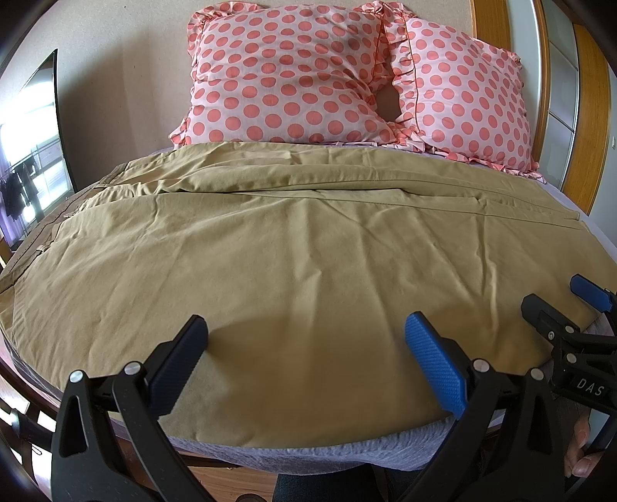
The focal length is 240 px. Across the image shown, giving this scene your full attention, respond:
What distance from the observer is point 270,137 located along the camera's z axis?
372 millimetres

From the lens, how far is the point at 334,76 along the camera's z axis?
0.374 meters

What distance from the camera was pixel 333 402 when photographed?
0.083 meters

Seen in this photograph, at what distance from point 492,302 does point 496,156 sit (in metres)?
0.463

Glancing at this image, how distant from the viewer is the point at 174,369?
0.230 ft

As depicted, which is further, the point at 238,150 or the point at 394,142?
the point at 394,142

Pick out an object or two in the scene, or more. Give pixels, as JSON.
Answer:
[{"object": "window", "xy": [25, 152]}]

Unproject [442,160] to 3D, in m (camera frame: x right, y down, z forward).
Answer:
(0.195, -0.134, 0.286)

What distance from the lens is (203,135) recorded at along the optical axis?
1.182 feet

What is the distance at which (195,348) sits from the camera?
9.0 cm

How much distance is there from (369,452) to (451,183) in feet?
0.857

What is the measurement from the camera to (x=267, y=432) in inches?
2.84

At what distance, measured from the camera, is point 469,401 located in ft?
0.157

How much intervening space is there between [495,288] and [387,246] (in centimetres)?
8.6

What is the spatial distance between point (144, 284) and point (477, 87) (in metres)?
0.618

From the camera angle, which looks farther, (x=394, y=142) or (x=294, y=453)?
(x=394, y=142)

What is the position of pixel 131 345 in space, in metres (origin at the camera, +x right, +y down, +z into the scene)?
(-0.095, 0.050, 0.095)

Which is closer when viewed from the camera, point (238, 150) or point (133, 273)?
point (133, 273)
